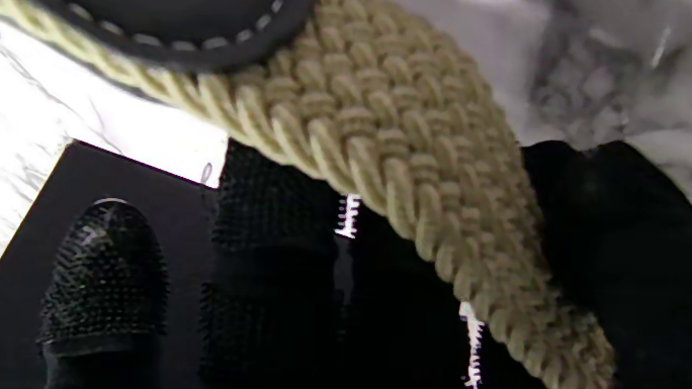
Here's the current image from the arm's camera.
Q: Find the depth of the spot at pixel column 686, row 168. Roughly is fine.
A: 4 inches from the camera.
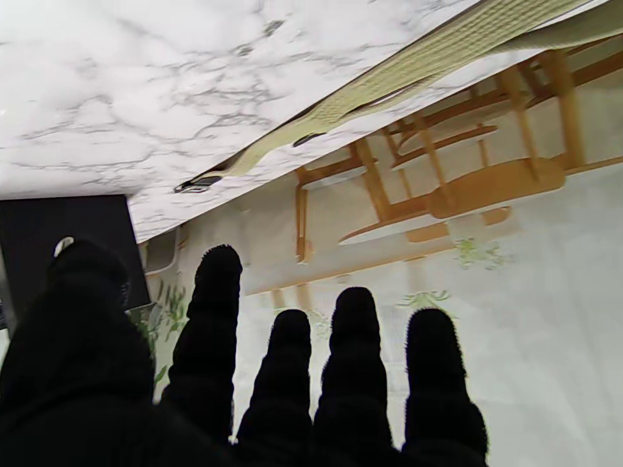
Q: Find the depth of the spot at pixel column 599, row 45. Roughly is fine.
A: 21 inches from the camera.
